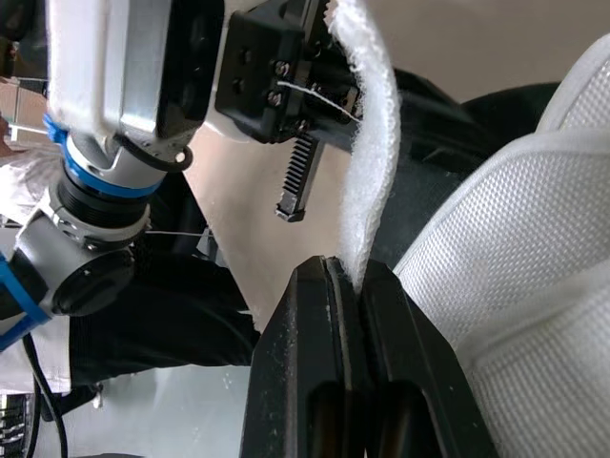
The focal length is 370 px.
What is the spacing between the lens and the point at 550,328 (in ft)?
0.22

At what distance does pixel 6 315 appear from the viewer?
0.790 feet

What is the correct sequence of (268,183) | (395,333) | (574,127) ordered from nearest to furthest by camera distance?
1. (395,333)
2. (574,127)
3. (268,183)

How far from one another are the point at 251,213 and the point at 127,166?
80 millimetres

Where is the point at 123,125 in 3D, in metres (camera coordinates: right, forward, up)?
(-0.050, 0.101, 0.030)

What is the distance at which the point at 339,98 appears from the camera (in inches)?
5.19

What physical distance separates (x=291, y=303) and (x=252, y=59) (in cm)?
9.2

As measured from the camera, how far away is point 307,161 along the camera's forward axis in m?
0.16

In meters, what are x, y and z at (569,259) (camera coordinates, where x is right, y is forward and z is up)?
(0.059, 0.081, -0.005)

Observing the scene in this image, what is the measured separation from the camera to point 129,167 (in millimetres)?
209

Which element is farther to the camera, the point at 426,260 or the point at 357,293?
the point at 426,260

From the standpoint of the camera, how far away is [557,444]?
0.06 meters

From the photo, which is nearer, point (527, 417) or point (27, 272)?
point (527, 417)

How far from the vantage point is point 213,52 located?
0.396 ft

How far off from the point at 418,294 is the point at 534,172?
43 mm

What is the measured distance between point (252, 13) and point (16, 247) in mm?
226

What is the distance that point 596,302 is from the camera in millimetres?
65

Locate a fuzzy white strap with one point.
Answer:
[373,143]
